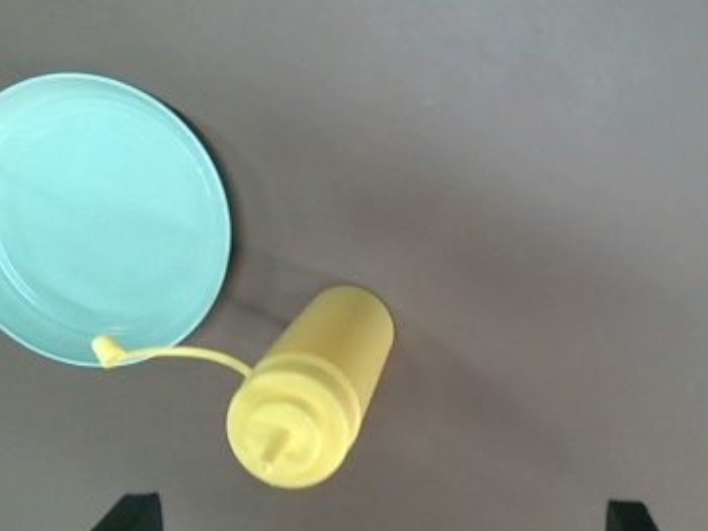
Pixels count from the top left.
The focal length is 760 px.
by how far is the mint-green plate at pixel (88, 240) above or below the gripper axis in the wrist cam image
Measure in cm. Tell me briefly. Answer: 2.1cm up.
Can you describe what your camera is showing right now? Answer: A yellow squeeze bottle with its attached cap hanging over the edge of a light turquoise plate, on a plain greyish surface, with two dark gripper tips at the bottom of the view.
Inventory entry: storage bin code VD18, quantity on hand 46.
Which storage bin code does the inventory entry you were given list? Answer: VD18
